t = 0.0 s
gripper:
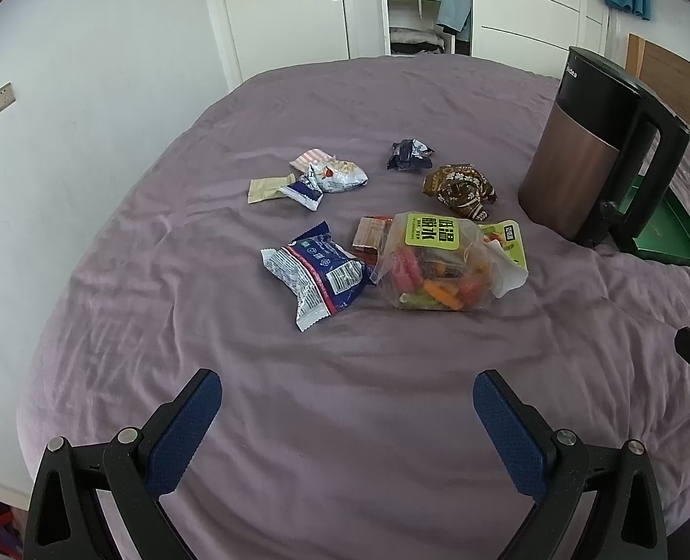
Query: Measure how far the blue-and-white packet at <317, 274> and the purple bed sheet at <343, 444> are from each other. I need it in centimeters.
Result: The vector from the blue-and-white packet at <317, 274> to the purple bed sheet at <343, 444> has a length of 12.5 centimeters.
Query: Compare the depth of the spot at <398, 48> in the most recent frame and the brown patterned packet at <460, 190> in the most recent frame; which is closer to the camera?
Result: Of the spot at <398, 48> in the most recent frame and the brown patterned packet at <460, 190> in the most recent frame, the one in front from the camera's view is the brown patterned packet at <460, 190> in the most recent frame.
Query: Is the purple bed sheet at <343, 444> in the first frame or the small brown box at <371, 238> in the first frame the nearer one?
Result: In the depth comparison of the purple bed sheet at <343, 444> in the first frame and the small brown box at <371, 238> in the first frame, the closer one is the purple bed sheet.
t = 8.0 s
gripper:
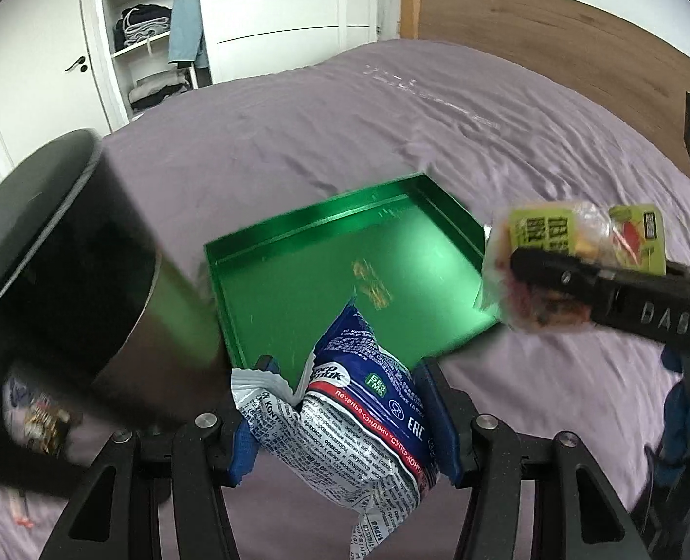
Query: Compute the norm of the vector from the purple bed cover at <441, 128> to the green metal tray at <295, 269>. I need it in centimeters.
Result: The real-world distance between the purple bed cover at <441, 128> and the green metal tray at <295, 269> is approximately 41.6 centimeters.
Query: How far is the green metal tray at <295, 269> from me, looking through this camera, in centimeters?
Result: The estimated depth of the green metal tray at <295, 269> from the camera is 32.6 centimeters.
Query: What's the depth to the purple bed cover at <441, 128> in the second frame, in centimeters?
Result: The purple bed cover at <441, 128> in the second frame has a depth from the camera of 51.1 centimeters.
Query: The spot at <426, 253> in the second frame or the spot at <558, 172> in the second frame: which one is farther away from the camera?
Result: Of the two, the spot at <426, 253> in the second frame and the spot at <558, 172> in the second frame, the farther is the spot at <558, 172> in the second frame.
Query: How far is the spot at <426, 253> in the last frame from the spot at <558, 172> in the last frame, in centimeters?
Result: The straight-line distance between the spot at <426, 253> in the last frame and the spot at <558, 172> in the last frame is 32.6 centimeters.
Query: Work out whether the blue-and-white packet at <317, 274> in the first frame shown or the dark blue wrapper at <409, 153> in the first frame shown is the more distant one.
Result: Checking the blue-and-white packet at <317, 274> in the first frame shown against the dark blue wrapper at <409, 153> in the first frame shown, the farther from the camera turns out to be the dark blue wrapper.
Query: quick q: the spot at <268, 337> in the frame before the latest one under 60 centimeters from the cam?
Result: yep
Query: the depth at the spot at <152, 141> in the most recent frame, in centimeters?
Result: From the look of it, the spot at <152, 141> in the most recent frame is 57.3 centimeters from the camera.
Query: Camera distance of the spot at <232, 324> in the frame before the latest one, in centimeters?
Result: The spot at <232, 324> in the frame before the latest one appears at a camera distance of 23.6 centimeters.
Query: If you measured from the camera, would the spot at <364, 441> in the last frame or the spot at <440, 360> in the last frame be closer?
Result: Comparing the spot at <364, 441> in the last frame with the spot at <440, 360> in the last frame, the nearer to the camera is the spot at <364, 441> in the last frame.
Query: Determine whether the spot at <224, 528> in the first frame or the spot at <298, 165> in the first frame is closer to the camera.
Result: Of the spot at <224, 528> in the first frame and the spot at <298, 165> in the first frame, the one in front from the camera's view is the spot at <224, 528> in the first frame.
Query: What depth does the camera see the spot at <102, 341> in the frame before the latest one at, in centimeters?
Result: Along the camera's viewing axis, the spot at <102, 341> in the frame before the latest one is 23.3 centimeters out.
